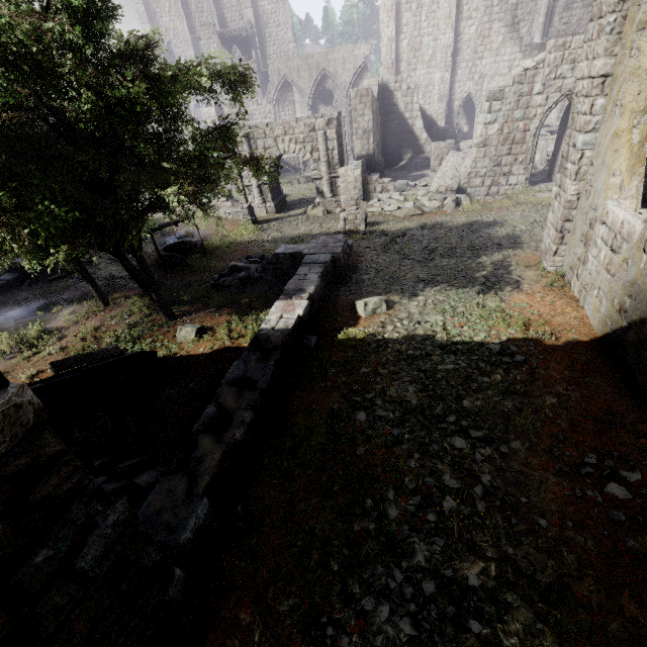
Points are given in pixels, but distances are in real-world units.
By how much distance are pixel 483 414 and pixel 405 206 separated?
47.1 ft

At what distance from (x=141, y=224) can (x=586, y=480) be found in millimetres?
8856

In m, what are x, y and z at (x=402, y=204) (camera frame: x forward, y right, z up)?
(17.62, 4.32, 6.47)

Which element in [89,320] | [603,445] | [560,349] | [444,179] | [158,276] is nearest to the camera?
[603,445]

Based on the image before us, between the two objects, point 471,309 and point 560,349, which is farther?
point 471,309

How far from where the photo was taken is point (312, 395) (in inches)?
260

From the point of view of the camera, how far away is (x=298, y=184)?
93.2 ft

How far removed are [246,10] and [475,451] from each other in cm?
6091

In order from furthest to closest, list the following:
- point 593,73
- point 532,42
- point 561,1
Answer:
point 561,1 → point 532,42 → point 593,73

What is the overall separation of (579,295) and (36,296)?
1908 cm

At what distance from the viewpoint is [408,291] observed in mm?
9883

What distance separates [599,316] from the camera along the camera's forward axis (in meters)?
7.00

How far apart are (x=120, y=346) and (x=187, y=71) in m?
7.12

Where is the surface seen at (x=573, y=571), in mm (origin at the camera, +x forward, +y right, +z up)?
(3678, 2844, -2822)

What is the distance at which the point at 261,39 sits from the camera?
152 ft

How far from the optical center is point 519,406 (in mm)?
5711

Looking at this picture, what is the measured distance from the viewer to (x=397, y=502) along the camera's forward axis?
457 cm

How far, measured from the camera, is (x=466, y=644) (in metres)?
3.29

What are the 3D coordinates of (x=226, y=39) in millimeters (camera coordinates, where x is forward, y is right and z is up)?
(41531, -12394, 36405)

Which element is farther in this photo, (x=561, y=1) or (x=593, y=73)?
(x=561, y=1)

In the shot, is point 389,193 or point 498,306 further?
point 389,193

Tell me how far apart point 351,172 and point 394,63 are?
818 inches

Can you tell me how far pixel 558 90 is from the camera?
14297mm
